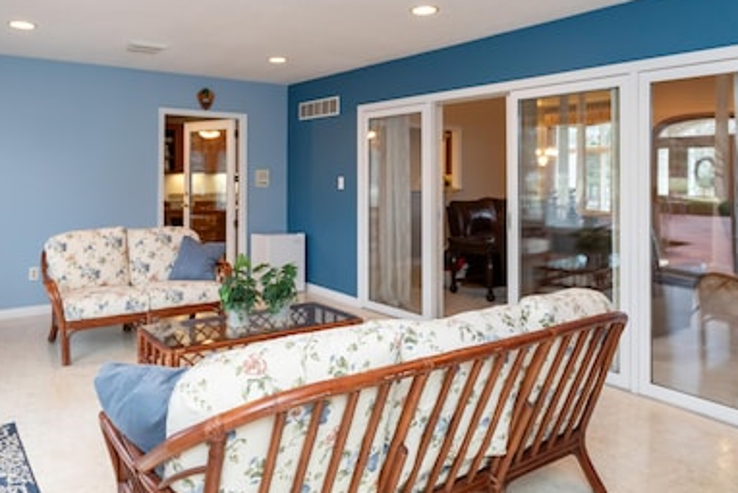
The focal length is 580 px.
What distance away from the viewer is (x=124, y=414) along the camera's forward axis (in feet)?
5.11

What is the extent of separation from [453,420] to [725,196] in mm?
2419

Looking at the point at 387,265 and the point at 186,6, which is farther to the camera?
the point at 387,265

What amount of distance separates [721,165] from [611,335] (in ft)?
5.65

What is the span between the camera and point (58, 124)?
17.3ft

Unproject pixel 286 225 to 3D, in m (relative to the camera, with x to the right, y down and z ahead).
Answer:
(-1.00, -0.27, 6.92)

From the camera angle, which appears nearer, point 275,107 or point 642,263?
point 642,263

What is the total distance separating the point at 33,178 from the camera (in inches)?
205

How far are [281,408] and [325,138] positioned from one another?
16.9 ft

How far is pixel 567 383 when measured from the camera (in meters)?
2.27

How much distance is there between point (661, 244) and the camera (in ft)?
12.1

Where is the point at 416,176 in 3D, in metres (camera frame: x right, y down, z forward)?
(0.42, -0.65, 5.34)

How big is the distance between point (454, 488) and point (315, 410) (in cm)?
91

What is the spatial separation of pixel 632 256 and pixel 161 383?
3.11 metres

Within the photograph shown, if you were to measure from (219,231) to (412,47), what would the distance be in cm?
338

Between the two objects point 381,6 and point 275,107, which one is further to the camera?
point 275,107

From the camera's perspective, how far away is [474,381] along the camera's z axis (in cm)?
184

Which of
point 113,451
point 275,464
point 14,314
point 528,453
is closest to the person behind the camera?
point 275,464

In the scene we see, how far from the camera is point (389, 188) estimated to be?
18.5 feet

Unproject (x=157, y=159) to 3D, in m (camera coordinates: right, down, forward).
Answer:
(-2.20, -0.90, 5.85)

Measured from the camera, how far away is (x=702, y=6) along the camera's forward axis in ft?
10.8

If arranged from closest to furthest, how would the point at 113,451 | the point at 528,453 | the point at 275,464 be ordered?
1. the point at 275,464
2. the point at 113,451
3. the point at 528,453

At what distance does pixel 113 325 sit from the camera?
177 inches
